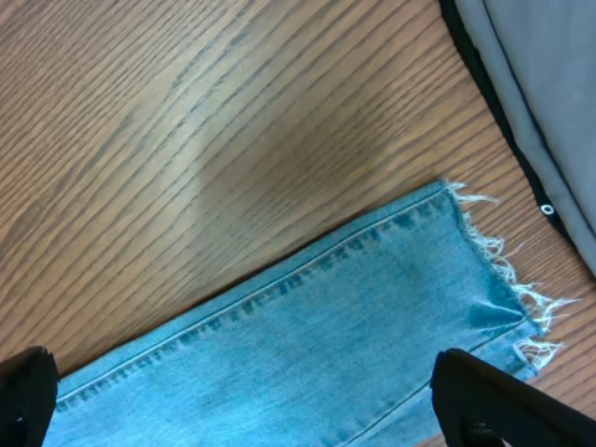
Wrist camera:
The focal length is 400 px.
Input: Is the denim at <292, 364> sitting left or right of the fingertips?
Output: In this image, the denim at <292, 364> sits on the gripper's right.
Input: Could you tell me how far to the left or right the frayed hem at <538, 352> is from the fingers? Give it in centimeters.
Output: The lateral offset of the frayed hem at <538, 352> from the gripper fingertips is 21 cm to the right.
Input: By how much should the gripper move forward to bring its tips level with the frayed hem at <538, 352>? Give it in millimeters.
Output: Projected onto the approach axis, the distance from the fingertips to the frayed hem at <538, 352> comes to 154 mm.
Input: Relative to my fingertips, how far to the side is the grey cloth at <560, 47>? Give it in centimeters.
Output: I need to move sideways to line up with the grey cloth at <560, 47>, and the move is 18 cm to the right.
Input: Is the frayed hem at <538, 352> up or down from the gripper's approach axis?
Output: In the tool frame, the vertical direction toward the frayed hem at <538, 352> is down.
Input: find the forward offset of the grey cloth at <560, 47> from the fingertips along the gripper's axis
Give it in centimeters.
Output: The approach-axis offset between the TCP and the grey cloth at <560, 47> is 18 cm.
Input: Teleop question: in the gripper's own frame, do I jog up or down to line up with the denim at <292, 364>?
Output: In the gripper's frame, the vertical direction toward the denim at <292, 364> is down.
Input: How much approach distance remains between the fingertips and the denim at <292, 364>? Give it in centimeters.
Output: Projected onto the approach axis, the distance from the fingertips to the denim at <292, 364> comes to 16 cm.
